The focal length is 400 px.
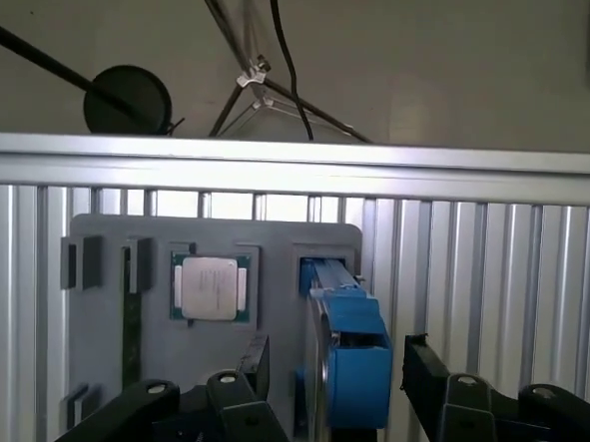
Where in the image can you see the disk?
[349, 332]

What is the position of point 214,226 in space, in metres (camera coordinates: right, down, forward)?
(-0.057, 0.004, 0.279)

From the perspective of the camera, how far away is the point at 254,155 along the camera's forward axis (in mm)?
287

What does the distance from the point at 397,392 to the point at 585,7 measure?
1.293 metres

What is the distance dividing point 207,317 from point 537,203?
9.85 inches

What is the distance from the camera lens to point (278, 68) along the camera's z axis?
3.553 ft

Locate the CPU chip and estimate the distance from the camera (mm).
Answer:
[212,285], 266 mm

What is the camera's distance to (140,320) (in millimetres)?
276

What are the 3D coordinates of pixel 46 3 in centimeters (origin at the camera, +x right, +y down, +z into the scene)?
(-68.0, -59.6, 109.4)

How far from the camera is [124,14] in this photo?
42.90 inches

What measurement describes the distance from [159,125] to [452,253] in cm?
92.9

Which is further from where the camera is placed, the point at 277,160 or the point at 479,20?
the point at 479,20

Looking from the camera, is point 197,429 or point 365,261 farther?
point 365,261

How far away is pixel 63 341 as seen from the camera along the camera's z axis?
28.5 cm

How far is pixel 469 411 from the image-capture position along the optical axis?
0.293ft

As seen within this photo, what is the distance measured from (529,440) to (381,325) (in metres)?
0.051

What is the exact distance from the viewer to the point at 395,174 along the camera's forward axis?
0.937ft

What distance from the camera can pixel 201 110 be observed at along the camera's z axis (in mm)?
1078

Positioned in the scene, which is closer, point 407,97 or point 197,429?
point 197,429
